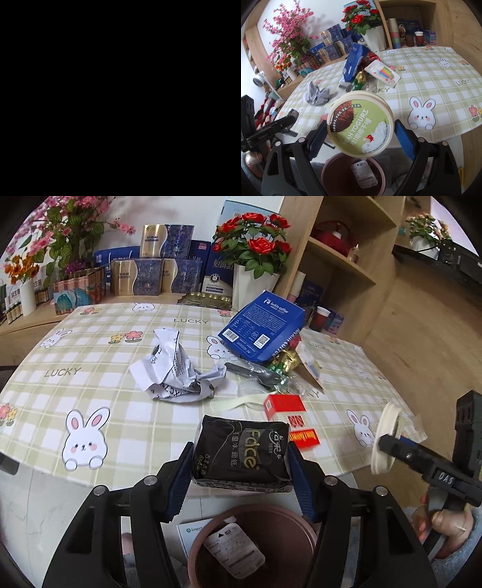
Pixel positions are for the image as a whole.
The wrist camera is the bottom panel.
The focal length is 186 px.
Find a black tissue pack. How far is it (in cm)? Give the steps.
Pixel: (241, 452)
Edge pixels: (195, 450), (285, 458)
Size in the image = √((285 − 195)² + (458 − 450)²) = 90 px
Physical size ≈ 5.5 cm
Distance = focal length × physical size / size in the image = 186 × 5.5 / 90 = 11.4 cm
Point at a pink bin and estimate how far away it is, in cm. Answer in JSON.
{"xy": [256, 549], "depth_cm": 37.6}
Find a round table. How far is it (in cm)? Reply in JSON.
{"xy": [90, 377], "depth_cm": 23.6}
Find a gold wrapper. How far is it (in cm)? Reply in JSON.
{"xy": [286, 360], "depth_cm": 32.8}
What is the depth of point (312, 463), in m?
0.09
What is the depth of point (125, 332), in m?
0.35
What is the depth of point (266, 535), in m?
0.39
